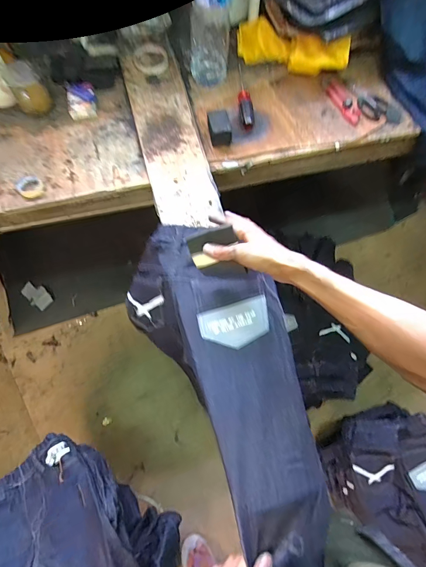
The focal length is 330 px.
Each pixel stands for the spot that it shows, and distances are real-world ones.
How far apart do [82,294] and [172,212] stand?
38.28 inches

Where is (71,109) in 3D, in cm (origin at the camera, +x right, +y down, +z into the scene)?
(-33.1, -40.9, 77.0)

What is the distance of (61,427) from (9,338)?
452 mm

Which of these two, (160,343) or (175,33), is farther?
(175,33)

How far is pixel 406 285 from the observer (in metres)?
1.671

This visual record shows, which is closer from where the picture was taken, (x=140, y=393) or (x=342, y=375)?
(x=342, y=375)

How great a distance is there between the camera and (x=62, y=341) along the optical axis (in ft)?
4.729

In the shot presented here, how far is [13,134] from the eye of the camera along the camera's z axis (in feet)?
2.484

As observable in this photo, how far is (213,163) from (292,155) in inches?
7.30

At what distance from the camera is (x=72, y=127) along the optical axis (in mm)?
757

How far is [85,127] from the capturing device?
75.6cm

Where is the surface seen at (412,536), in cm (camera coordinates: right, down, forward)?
(61.8, 78.6, 101.9)

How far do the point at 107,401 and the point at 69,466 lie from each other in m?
0.662

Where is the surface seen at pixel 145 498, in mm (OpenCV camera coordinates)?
(-254, 808, 1235)

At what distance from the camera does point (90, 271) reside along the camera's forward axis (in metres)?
1.447

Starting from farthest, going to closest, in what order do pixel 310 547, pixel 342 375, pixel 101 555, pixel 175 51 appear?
pixel 342 375 > pixel 175 51 > pixel 101 555 > pixel 310 547

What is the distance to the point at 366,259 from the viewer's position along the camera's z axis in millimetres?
1668

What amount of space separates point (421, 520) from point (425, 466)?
0.156 meters

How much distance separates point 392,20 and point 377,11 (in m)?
0.048

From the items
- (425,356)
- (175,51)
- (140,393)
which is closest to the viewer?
(425,356)

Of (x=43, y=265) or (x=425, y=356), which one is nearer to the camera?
(x=425, y=356)

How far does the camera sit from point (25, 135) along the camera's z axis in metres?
0.753

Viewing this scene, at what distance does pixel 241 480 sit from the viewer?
46.4 centimetres
